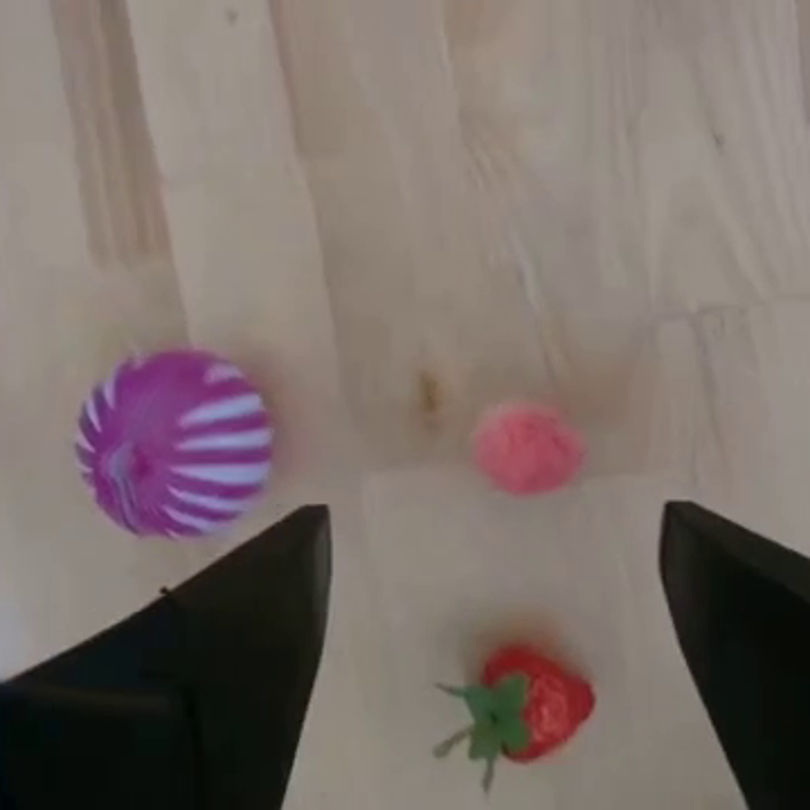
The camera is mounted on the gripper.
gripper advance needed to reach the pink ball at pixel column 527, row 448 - 88 mm
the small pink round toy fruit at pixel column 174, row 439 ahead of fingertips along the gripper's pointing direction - 80 mm
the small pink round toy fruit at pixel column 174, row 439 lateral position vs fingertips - 76 mm left
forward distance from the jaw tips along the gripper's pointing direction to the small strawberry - 69 mm
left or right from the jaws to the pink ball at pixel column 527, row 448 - Right
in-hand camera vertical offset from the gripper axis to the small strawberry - 95 mm down
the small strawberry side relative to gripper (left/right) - Right
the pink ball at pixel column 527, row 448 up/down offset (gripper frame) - 25 mm down
